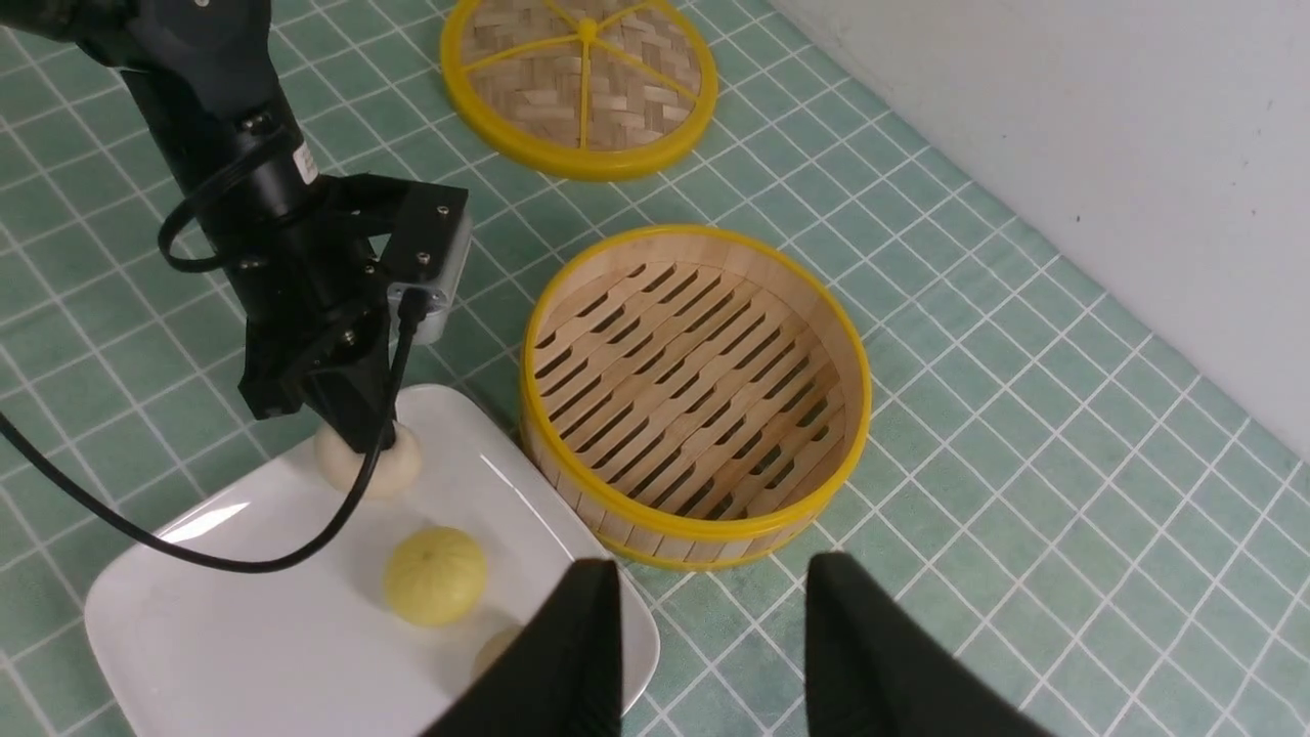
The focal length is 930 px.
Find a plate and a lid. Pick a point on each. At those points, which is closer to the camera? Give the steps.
Plate: at (274, 653), depth ≈ 50.2 cm
Lid: at (579, 75), depth ≈ 73.0 cm
Comparison: 50.2 < 73.0
Closer: plate
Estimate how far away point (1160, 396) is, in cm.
72.0
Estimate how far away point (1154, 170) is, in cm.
68.7
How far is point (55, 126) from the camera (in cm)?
65.3
